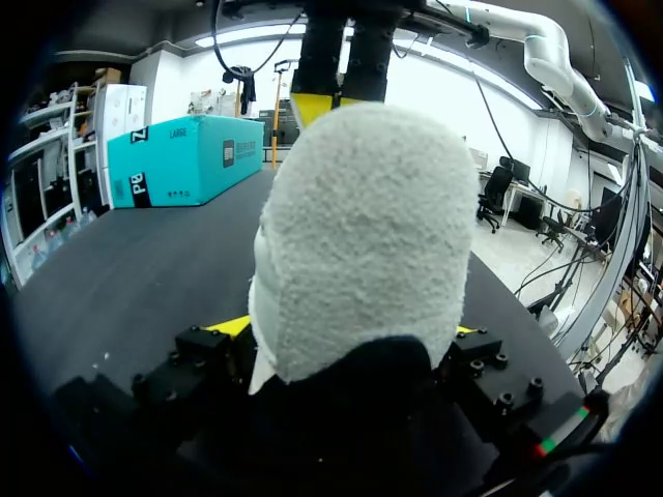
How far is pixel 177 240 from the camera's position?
0.688ft

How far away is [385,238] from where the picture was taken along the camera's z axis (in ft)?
0.158

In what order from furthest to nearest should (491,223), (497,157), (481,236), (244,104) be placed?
(497,157) > (491,223) > (481,236) > (244,104)

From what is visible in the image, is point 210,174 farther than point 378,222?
Yes

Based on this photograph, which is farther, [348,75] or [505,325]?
[505,325]

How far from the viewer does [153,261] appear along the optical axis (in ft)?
0.549

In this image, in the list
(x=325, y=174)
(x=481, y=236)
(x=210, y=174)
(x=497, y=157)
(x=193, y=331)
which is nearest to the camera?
(x=325, y=174)

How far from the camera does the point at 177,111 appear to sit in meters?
2.348

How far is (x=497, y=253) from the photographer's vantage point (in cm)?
192.0

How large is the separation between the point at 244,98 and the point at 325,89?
2.727 meters

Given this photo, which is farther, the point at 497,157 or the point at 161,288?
the point at 497,157

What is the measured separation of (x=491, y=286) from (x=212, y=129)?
470 mm

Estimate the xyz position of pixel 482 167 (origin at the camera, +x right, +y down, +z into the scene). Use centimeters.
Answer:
(248.4, -130.4, 295.4)

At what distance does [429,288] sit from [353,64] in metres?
0.100

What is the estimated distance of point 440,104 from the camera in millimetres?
2519

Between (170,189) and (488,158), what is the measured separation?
4.110 m

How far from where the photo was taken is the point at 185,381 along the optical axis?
0.044 m

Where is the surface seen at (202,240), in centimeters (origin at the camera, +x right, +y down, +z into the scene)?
(-15.4, -0.3, 21.6)

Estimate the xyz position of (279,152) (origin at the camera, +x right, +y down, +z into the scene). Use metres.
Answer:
(-0.770, -1.219, 2.680)

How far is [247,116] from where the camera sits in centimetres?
222.4

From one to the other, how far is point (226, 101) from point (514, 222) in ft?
16.761

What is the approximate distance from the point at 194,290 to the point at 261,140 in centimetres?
60.0

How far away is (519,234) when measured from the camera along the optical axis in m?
2.540
